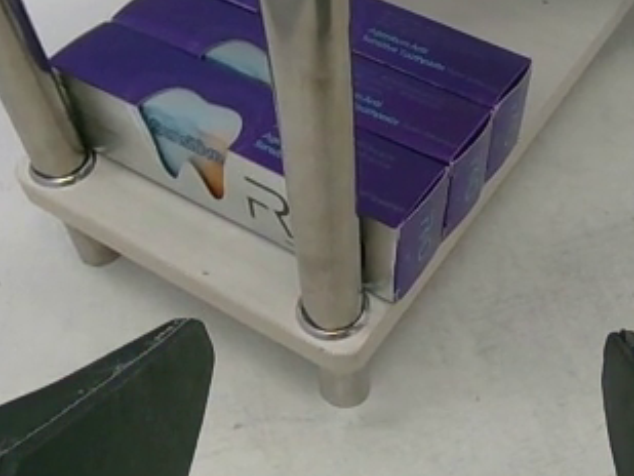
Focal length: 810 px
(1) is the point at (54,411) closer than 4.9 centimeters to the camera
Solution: Nope
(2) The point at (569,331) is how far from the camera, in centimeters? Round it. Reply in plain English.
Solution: The point at (569,331) has a depth from the camera of 40 centimeters.
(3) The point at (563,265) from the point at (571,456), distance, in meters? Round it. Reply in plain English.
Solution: The actual distance between the point at (563,265) and the point at (571,456) is close to 0.11 meters.
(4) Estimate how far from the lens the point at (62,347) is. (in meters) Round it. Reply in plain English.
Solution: In this image, the depth of the point at (62,347) is roughly 0.42 meters.
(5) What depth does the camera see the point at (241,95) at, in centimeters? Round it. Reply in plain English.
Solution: Seen from the camera, the point at (241,95) lies at a depth of 36 centimeters.
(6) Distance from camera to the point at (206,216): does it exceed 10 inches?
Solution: Yep
